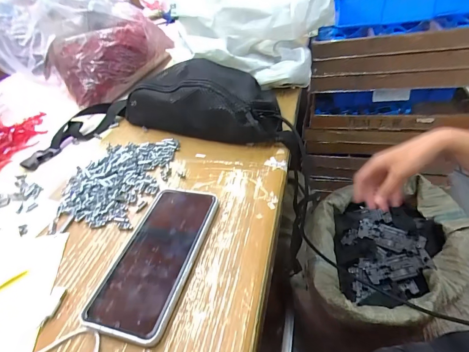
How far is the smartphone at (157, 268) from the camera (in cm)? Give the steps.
Edge pixels: (180, 190), (116, 337)
Real span across the line of sight ≈ 16.5 cm
Apparent span = √((180 − 116)² + (337 − 190)²) = 160 px
Focal length ≈ 290 px
Distance = focal length × real span / apparent span = 290 × 16.5 / 160 = 29.9 cm
